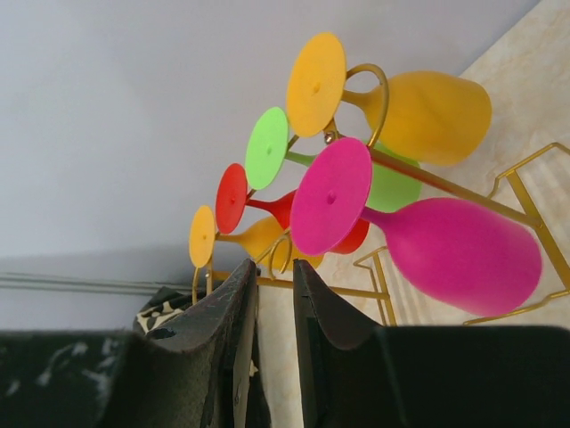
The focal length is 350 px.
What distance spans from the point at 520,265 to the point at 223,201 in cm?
27.6

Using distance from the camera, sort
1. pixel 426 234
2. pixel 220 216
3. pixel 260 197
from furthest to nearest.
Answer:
pixel 260 197 > pixel 220 216 > pixel 426 234

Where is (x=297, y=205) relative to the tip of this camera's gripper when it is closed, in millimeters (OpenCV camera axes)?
(12, -28, 91)

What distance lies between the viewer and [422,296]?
53.4 cm

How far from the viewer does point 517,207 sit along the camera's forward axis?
44.0cm

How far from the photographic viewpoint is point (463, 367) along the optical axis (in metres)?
0.03

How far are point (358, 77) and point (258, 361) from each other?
71.3 cm

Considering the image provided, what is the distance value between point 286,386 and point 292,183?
1.512ft

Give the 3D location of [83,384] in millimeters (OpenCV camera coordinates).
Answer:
(-18, 15, 31)

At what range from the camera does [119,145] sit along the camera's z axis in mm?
597

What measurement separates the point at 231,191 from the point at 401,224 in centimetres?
19.7

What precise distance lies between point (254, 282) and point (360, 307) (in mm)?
541

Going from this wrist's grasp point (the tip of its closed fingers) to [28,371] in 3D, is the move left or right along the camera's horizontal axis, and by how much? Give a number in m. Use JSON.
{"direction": "left", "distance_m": 0.020}

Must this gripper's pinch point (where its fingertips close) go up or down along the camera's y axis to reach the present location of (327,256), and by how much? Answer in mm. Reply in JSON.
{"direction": "down", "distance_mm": 64}

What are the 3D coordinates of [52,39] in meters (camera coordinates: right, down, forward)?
(-0.290, -0.222, 0.432)

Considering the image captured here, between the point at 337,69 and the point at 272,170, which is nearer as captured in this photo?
the point at 337,69

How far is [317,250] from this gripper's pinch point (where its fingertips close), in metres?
0.06

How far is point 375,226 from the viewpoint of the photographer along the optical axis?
645 millimetres

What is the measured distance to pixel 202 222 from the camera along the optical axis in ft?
1.40

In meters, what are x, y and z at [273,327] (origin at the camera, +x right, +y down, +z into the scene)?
(-0.028, 0.279, 0.879)

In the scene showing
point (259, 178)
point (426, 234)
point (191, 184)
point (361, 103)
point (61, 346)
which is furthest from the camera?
point (191, 184)

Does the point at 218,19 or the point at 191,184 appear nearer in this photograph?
the point at 218,19

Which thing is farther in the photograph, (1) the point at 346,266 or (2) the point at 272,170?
(1) the point at 346,266

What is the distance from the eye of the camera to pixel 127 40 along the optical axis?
44.8 cm

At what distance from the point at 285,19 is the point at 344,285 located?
1.552ft

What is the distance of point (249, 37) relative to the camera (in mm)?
472

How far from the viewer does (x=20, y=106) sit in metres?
0.50
